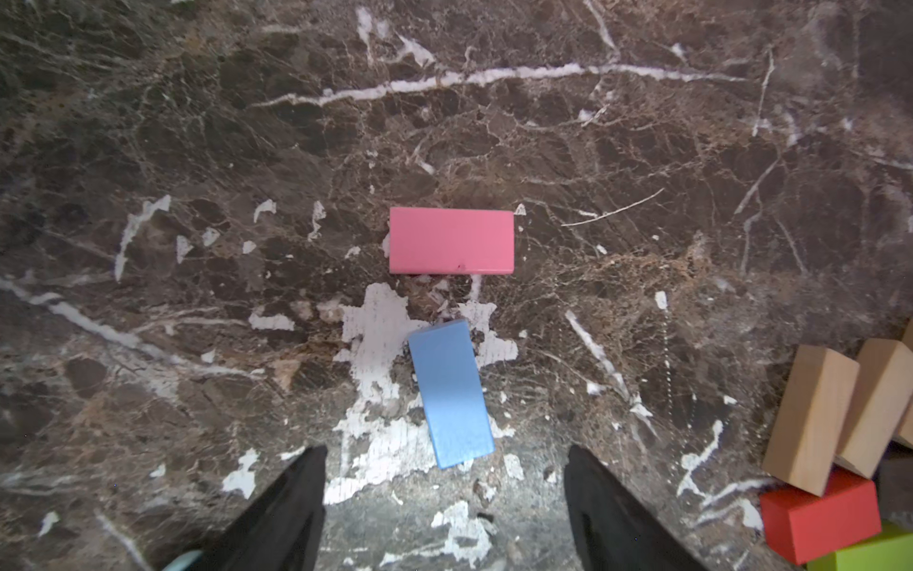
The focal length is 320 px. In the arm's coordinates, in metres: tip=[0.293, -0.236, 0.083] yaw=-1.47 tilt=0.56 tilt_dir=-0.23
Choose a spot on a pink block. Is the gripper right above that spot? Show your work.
Pink block: at (442, 241)
Where the gripper would land: (423, 408)
Error right in the picture ≈ 0.008 m
Error up in the picture ≈ 0.073 m
Picture right, in the arm's axes = (cos(yaw), sin(yaw)) = (cos(-1.47), sin(-1.47)) = (0.101, -0.995)
Picture up, in the arm's axes = (-sin(yaw), cos(yaw)) = (0.995, 0.101)
Move = error right · picture right + error up · picture up = 0.008 · (0.101, -0.995) + 0.073 · (0.995, 0.101) = (0.073, -0.001) m
Target = tip + move = (0.293, -0.236) + (0.073, -0.001) = (0.366, -0.237) m
Length of the move = √(0.073² + (-0.001)²) = 0.073 m
Lined up (within 0.02 m)? 0.073 ≥ 0.02, so no
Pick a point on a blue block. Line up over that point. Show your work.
Blue block: at (439, 346)
Where the gripper would land: (423, 408)
Error right in the picture ≈ 0.007 m
Error up in the picture ≈ 0.026 m
Picture right, in the arm's axes = (cos(yaw), sin(yaw)) = (cos(-1.47), sin(-1.47)) = (0.101, -0.995)
Picture up, in the arm's axes = (-sin(yaw), cos(yaw)) = (0.995, 0.101)
Move = error right · picture right + error up · picture up = 0.007 · (0.101, -0.995) + 0.026 · (0.995, 0.101) = (0.027, -0.004) m
Target = tip + move = (0.293, -0.236) + (0.027, -0.004) = (0.320, -0.240) m
Length of the move = √(0.027² + (-0.004)²) = 0.027 m
Lined up before moving (within 0.02 m)? 0.027 ≥ 0.02, so no
